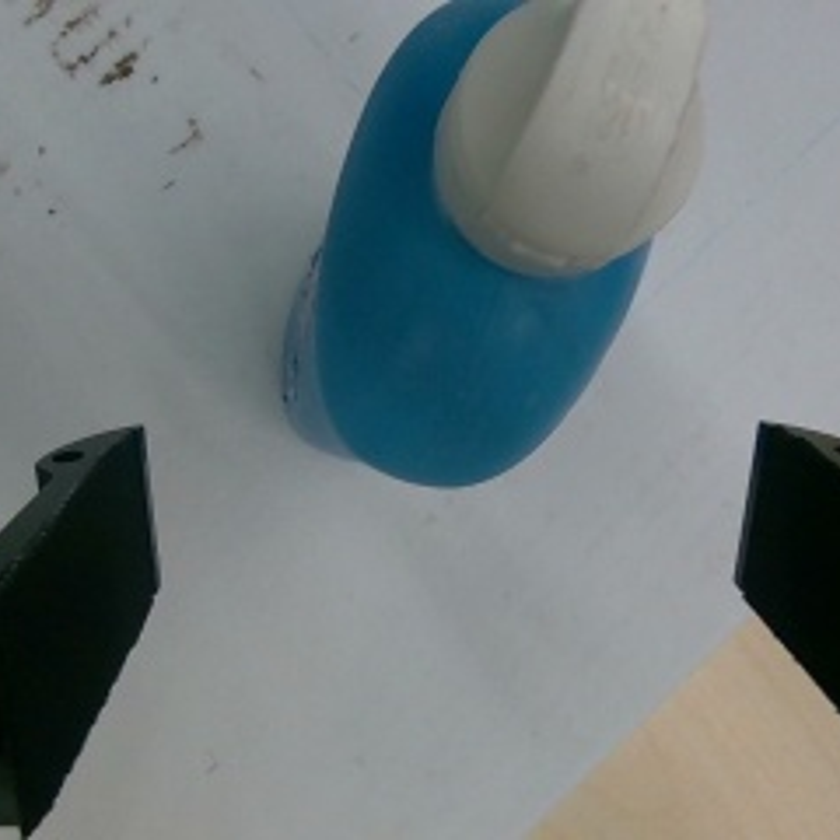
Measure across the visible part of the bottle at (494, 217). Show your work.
Physical size ≈ 4.8 cm
Opposite edges: (348, 159), (637, 275)
Apparent size = √((637 - 348)² + (275 - 159)²) = 311 px
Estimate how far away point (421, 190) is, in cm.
10.9
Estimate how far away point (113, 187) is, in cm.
26.8
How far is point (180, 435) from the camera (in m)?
0.271
